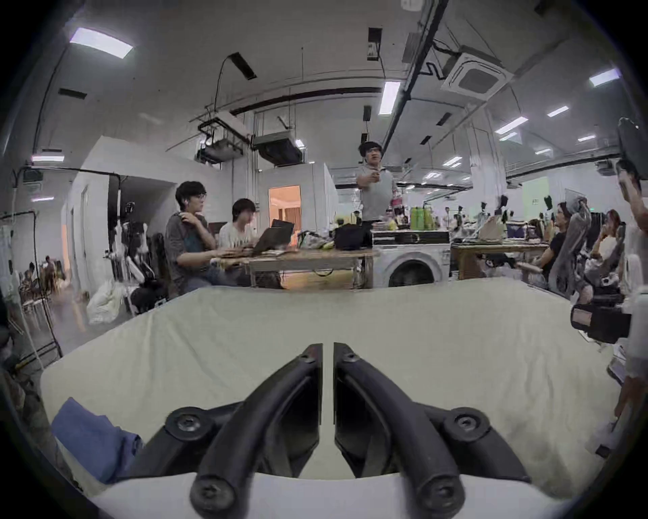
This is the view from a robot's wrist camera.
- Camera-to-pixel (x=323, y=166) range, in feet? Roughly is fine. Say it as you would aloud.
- Nineteen feet.
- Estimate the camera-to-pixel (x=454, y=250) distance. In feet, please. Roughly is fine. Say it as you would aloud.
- Four feet.
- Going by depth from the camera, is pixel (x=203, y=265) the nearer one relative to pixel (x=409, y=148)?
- Yes.
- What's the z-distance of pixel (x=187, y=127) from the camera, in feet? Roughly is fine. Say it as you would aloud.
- Thirteen feet.
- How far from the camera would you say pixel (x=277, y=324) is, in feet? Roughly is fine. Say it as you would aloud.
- Two feet.
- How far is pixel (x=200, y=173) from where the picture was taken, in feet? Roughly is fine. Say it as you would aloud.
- Fourteen feet.
